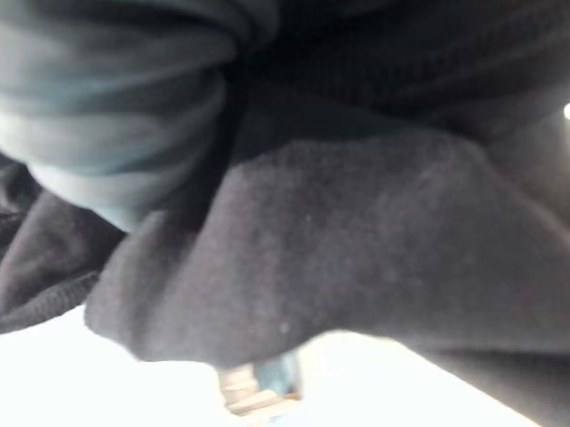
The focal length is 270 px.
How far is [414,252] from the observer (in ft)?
0.228

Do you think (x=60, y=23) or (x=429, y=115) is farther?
(x=429, y=115)

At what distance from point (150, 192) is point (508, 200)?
0.097 metres

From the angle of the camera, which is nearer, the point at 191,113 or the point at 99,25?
the point at 99,25

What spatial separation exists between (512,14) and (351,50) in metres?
0.056

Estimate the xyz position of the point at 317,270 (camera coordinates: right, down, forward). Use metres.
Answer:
(0.008, 0.015, 0.071)

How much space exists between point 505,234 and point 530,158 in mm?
29

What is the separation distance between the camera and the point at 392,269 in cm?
6.9

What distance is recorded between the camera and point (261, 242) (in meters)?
0.074

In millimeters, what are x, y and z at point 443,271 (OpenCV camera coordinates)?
(40, 15, 69)

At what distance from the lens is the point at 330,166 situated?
7.6 centimetres

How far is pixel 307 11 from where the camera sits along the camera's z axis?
6.4 cm

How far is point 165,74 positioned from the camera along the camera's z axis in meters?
0.057

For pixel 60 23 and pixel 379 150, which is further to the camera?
pixel 379 150

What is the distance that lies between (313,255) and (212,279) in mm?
29

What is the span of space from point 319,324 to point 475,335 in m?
0.039

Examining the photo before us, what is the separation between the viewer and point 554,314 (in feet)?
0.221

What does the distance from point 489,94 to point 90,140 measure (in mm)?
103

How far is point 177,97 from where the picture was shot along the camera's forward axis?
6.4 cm

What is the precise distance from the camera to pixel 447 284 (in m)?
0.069

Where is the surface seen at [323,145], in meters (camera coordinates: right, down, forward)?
(0.011, -0.019, 0.077)
